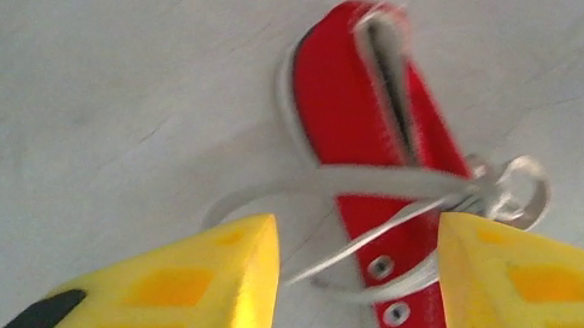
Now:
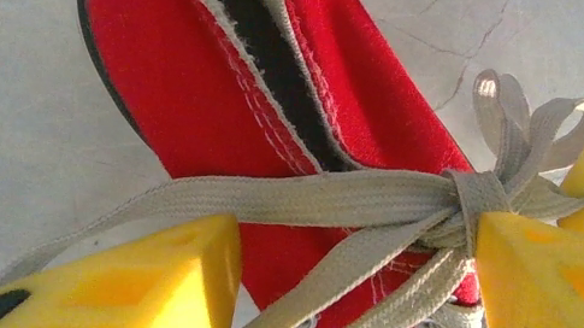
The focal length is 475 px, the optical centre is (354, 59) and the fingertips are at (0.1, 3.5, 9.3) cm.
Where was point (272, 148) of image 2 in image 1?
[384, 147]
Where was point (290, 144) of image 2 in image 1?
[393, 150]
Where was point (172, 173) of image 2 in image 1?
[322, 161]
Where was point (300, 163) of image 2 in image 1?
[397, 156]
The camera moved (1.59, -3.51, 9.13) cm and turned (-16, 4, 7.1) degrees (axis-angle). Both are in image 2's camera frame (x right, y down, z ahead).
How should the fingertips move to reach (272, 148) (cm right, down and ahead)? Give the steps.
Same point in image 1: (384, 147)
Lens distortion: small
With the camera's turn undone = (384, 147) rotated by (16, -4, -7.1) degrees = (353, 11)
Parallax in y = 11 − 148 = -137 px
Pixels from centre = 11 − 59 = -48 px
Depth = (focal length × move down − pixels from centre × move ahead) ÷ parallax = (475 × (-3.51) − (-48) × 9.13) ÷ (-137) = (-1667.25 − (-438.24)) ÷ (-137) = -1229.01 ÷ (-137) = 9.0 cm
Right of the camera = (x − centre x) × depth ÷ focal length = (272 − 354) × 9.0 ÷ 475 = -1.6 cm
Down from the camera = (y − centre y) × depth ÷ focal length = (148 − 59) × 9.0 ÷ 475 = 1.7 cm
Offset = (right, down, depth) − fingertips = (-1.6, 1.7, 9.0) − (0.1, 3.5, 9.3) = (-1.7, -1.8, -0.3) cm
Would closing now pinch that exact spot? maybe
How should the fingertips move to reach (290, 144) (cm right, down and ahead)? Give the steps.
Same point in image 1: (393, 150)
Lens distortion: small
With the camera's turn undone = (393, 150) rotated by (16, -4, -7.1) degrees = (362, 13)
Parallax in y = 13 − 144 = -131 px
Pixels from centre = 13 − 59 = -46 px
Depth = (focal length × move down − pixels from centre × move ahead) ÷ parallax = (475 × (-3.51) − (-46) × 9.13) ÷ (-131) = (-1667.25 − (-419.98)) ÷ (-131) = -1247.27 ÷ (-131) = 9.5 cm
Right of the camera = (x − centre x) × depth ÷ focal length = (290 − 354) × 9.5 ÷ 475 = -1.3 cm
Down from the camera = (y − centre y) × depth ÷ focal length = (144 − 59) × 9.5 ÷ 475 = 1.7 cm
Offset = (right, down, depth) − fingertips = (-1.3, 1.7, 9.5) − (0.1, 3.5, 9.3) = (-1.4, -1.8, 0.2) cm
Would closing now pinch that exact spot? maybe
